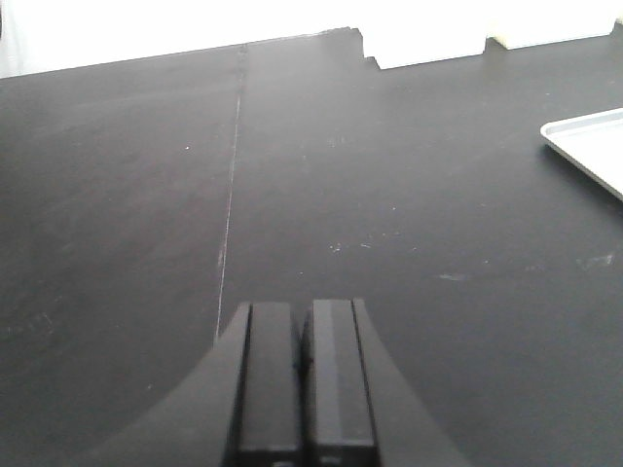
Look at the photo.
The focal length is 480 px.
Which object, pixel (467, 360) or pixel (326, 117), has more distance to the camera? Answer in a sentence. Between pixel (467, 360) and pixel (326, 117), the object deeper in the scene is pixel (326, 117).
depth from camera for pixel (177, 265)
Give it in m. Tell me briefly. The distance from the camera to pixel (177, 265) is 0.344 m.
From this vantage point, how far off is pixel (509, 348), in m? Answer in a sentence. Seen from the camera, pixel (509, 348) lies at a depth of 0.255 m.
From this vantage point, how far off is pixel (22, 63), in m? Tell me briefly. From the lens, pixel (22, 63) is about 0.768 m away.
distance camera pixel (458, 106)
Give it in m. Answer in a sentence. Seen from the camera, pixel (458, 106) lies at a depth of 0.489 m.
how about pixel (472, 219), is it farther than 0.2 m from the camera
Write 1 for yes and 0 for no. 1
